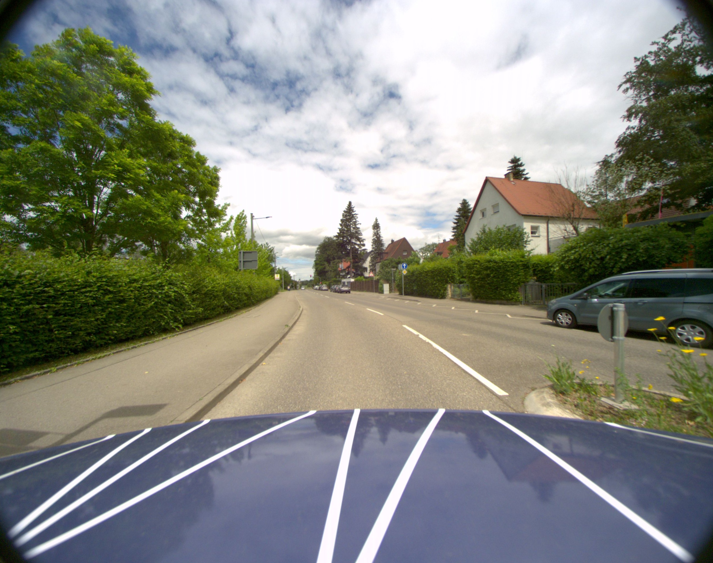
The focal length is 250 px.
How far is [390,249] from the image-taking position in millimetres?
60343

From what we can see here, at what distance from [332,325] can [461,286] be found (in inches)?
598

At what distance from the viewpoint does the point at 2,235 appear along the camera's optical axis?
5.95 m

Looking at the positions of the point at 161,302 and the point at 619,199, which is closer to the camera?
the point at 161,302

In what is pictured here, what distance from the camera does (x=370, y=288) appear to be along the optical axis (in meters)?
40.8

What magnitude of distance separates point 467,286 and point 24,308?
22393 millimetres

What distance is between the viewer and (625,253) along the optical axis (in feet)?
29.3

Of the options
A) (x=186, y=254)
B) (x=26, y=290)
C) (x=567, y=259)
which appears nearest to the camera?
(x=26, y=290)

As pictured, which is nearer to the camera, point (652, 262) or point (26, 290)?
point (26, 290)

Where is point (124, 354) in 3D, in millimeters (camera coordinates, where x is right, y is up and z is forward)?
(-5292, -1598, 5679)

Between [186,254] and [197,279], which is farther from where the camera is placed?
[186,254]

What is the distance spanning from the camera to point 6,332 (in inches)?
155

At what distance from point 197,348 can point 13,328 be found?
116 inches

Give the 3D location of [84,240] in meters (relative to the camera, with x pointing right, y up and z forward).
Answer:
(-7.94, 1.28, 7.27)

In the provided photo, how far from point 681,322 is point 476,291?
11270mm

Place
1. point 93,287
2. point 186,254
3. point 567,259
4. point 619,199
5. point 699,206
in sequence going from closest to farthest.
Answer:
1. point 93,287
2. point 567,259
3. point 186,254
4. point 619,199
5. point 699,206

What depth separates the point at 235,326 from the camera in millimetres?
9810

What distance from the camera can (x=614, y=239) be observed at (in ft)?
31.0

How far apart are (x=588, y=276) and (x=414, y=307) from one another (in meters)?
8.49

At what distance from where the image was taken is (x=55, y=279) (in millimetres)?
4784

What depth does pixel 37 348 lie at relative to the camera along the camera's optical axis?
4374mm

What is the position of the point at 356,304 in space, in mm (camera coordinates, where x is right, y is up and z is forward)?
(-74, -1495, 18781)

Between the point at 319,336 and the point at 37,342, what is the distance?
18.8 feet
